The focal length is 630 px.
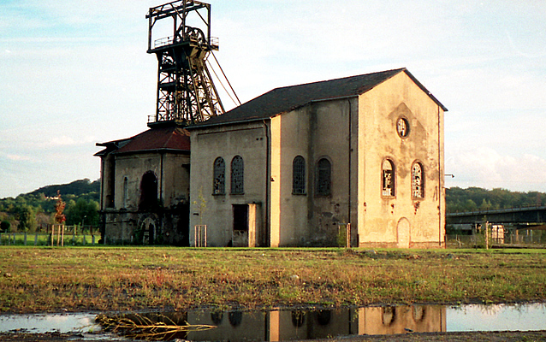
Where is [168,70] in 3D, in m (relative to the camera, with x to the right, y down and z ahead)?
(-9.09, -8.72, 55.15)

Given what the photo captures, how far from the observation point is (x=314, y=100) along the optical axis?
40.3 m

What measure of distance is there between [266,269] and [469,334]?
10.2m

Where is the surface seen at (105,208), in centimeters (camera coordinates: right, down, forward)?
(-1317, 293, 5024)

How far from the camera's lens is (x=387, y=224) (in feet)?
130

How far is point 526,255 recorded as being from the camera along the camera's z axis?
2934 centimetres

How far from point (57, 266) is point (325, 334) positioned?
12.9 m

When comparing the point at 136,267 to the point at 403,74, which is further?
the point at 403,74

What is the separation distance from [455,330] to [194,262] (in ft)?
43.5

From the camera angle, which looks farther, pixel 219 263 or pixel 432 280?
pixel 219 263

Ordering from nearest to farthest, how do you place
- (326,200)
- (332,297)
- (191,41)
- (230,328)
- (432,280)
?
(230,328) → (332,297) → (432,280) → (326,200) → (191,41)

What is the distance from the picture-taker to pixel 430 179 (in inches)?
1717

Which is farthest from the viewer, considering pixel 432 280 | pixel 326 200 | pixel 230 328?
pixel 326 200

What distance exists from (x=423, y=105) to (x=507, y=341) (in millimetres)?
36387

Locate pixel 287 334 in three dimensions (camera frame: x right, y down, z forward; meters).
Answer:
(0.23, 2.61, 10.14)

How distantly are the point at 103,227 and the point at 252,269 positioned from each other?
1302 inches

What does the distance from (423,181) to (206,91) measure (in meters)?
21.0

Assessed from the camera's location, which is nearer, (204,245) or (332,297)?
(332,297)

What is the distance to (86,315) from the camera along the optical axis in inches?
462

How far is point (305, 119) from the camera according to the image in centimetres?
4023

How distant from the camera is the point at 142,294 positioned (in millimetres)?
14077

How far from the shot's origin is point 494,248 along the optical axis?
4038 cm

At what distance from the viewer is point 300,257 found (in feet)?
85.3
